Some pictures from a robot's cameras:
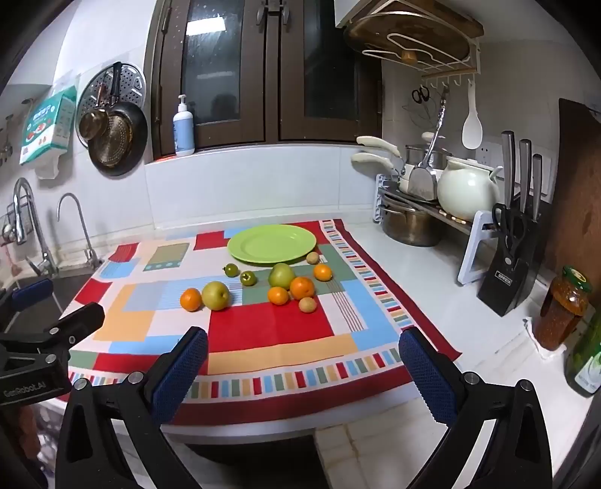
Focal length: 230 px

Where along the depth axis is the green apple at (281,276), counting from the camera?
Its depth is about 40.1 centimeters.

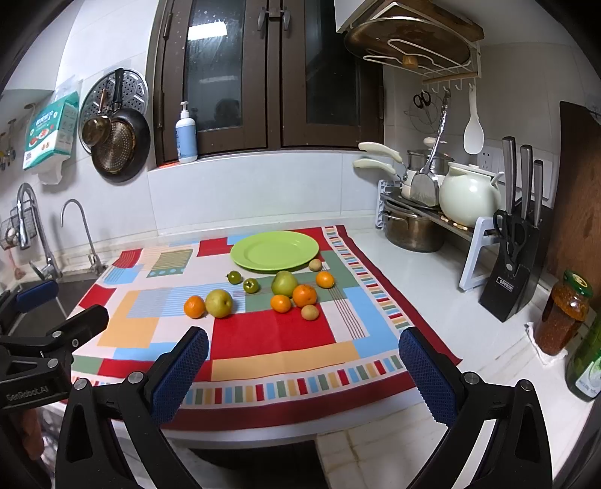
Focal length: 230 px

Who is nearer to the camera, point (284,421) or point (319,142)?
Should be point (284,421).

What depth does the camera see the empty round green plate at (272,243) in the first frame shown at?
That's 59.1 centimeters.

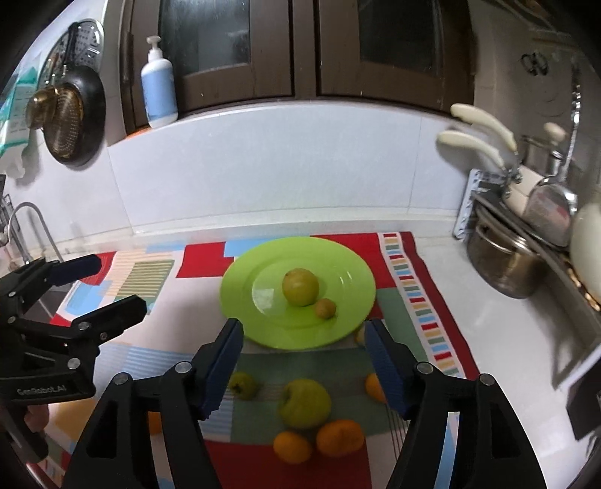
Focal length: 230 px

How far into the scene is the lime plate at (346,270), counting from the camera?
It's about 35.0 centimeters away.

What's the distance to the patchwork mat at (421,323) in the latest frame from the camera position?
I'd say 27.9 centimeters.

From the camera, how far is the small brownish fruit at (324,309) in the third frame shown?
Its depth is about 27.9 centimeters.

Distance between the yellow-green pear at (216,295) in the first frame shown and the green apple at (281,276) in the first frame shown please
I get 11.7 centimeters.

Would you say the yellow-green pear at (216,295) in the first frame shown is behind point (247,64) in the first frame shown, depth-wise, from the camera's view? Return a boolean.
False

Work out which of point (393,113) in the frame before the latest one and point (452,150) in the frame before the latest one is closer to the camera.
Point (452,150) in the frame before the latest one, I think.

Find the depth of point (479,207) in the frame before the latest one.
It's about 35.8 centimeters away.

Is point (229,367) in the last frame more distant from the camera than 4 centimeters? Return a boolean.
True

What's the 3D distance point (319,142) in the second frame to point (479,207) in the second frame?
Around 51.3 centimeters.

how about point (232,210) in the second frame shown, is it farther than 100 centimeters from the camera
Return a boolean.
False

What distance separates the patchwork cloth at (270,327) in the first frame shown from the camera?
The patchwork cloth at (270,327) in the first frame shown sits about 33.8 centimeters away.

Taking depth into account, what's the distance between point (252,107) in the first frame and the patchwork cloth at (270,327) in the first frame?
Looks like 62.0 centimeters.

